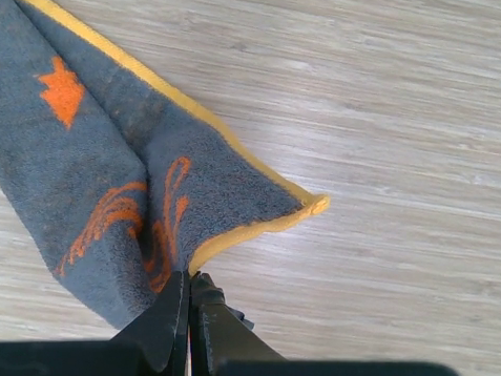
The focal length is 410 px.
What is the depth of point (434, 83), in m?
0.264
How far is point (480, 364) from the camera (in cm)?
32.0
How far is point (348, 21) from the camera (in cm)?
25.2
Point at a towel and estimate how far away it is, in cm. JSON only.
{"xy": [129, 185], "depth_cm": 23.9}
